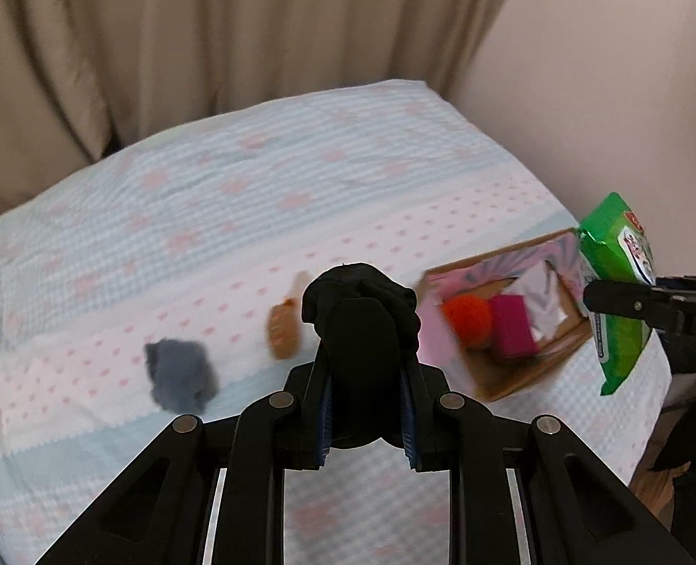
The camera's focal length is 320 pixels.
How far away from the viewer does the spot at pixel [116, 206] sit? Reply in plain English. Roughly 48 cm from the viewpoint.
Given the spot at pixel [109, 262] and the spot at pixel [234, 439], return the one closer to the camera. Reply in plain English. Should be the spot at pixel [234, 439].
How far back from the lens is the spot at pixel [199, 251]? Reply in plain English. I'd estimate 47 cm.
Tell me the distance from the viewpoint to the spot at pixel [633, 281]. Reply in plain English. Approximately 14 cm.
how far apart the spot at pixel [467, 13] and the spot at pixel [633, 281]
Reply in plain English. 99 cm or so.
